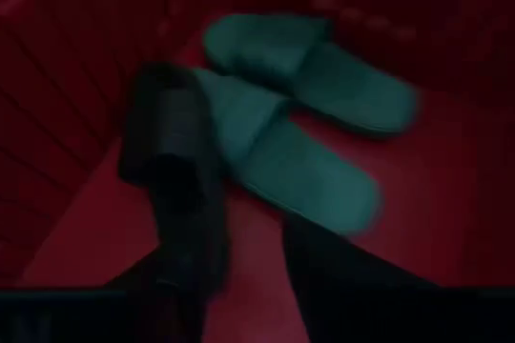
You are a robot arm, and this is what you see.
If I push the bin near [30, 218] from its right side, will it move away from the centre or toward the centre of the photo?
away from the centre

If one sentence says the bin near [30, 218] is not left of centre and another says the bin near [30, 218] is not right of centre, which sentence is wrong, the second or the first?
the first

